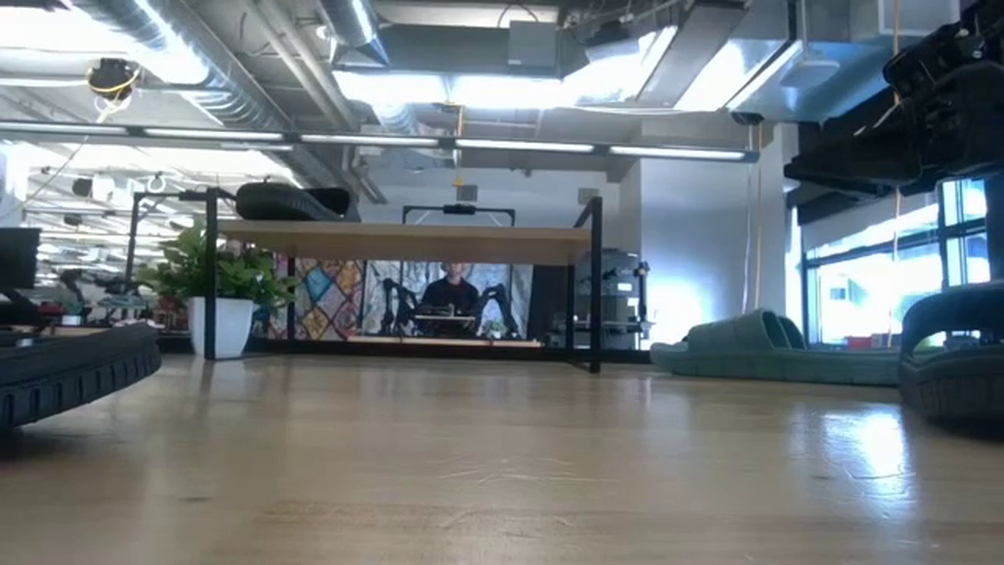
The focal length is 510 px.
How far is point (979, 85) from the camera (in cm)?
30.9
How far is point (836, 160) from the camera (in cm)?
39.0
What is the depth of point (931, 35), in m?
0.376
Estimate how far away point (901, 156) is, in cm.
37.1
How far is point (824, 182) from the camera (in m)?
0.426
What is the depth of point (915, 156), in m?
0.356
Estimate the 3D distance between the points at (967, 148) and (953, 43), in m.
0.099
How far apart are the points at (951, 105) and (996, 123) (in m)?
0.073
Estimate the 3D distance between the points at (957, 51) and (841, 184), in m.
0.111
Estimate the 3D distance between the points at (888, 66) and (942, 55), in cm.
5.2
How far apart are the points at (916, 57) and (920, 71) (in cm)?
1.4
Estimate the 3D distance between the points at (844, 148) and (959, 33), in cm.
10.6
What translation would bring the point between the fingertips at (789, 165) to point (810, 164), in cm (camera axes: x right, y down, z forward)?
0.4, 0.3, -2.0
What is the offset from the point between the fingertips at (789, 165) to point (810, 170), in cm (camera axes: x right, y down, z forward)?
0.5, 0.8, -2.0
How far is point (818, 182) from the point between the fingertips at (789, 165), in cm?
3.2
